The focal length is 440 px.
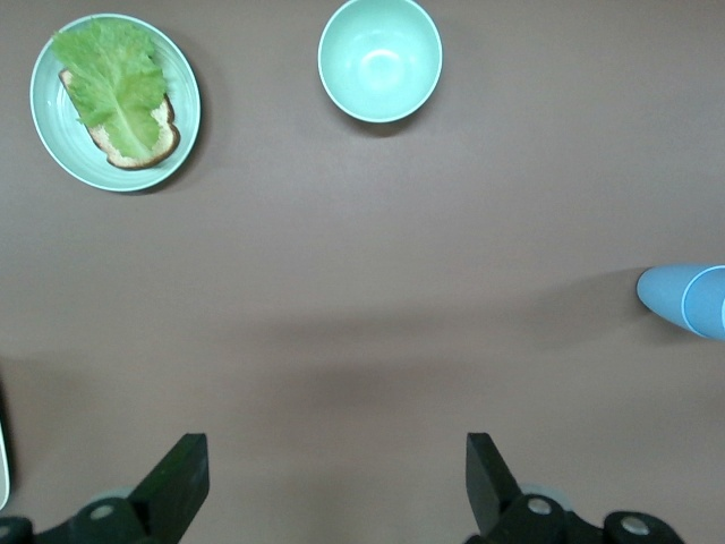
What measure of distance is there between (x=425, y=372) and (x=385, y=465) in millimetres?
141

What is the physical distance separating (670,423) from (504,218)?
13.96 inches

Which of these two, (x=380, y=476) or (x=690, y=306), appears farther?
(x=380, y=476)

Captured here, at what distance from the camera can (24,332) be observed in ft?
1.883

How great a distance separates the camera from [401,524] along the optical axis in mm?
603

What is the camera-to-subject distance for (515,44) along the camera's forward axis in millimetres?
514

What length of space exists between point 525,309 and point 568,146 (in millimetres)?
206

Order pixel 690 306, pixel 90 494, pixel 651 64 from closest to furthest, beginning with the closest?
pixel 690 306, pixel 651 64, pixel 90 494

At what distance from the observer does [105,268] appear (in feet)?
1.838

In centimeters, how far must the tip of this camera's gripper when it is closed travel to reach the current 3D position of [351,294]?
39.7

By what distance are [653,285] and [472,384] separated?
9.74 inches

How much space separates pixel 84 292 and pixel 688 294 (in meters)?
0.713

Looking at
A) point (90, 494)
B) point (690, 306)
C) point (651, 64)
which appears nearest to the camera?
point (690, 306)

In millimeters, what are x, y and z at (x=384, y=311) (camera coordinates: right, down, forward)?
(24, 44, 561)

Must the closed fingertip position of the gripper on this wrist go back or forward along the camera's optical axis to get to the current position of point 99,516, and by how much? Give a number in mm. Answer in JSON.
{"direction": "back", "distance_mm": 63}

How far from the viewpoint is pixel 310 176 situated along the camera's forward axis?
0.540m

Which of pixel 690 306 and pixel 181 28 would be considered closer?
pixel 690 306

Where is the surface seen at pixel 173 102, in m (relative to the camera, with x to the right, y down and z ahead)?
(-0.232, -0.210, 0.526)

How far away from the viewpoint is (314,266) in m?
0.555

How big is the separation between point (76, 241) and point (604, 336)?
68.7 centimetres

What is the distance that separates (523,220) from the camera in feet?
1.780

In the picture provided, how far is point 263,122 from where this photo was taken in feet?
1.744

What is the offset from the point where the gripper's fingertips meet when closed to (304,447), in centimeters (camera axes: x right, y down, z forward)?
(-7.3, 16.7, 42.5)

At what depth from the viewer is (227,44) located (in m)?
0.520

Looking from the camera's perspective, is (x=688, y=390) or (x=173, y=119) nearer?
(x=173, y=119)

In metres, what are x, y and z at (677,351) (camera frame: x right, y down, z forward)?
(0.404, 0.097, 0.563)

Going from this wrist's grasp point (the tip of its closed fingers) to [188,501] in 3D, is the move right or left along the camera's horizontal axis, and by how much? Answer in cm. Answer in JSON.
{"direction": "left", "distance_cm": 4.5}
